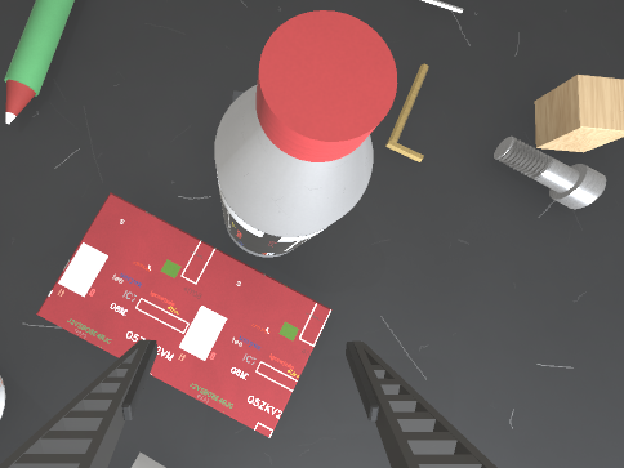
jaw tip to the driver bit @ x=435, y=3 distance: 26.0 cm
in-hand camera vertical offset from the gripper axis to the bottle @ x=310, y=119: 8.4 cm up
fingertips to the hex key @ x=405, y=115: 18.1 cm
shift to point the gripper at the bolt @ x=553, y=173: 18.1 cm to the right, 4.6 cm up
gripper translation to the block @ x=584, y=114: 19.1 cm to the right, 8.0 cm up, 10.6 cm forward
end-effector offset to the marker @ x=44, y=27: 12.1 cm to the left, 12.7 cm up, 13.0 cm forward
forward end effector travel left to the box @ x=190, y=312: 4.8 cm
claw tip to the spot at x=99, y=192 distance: 14.2 cm
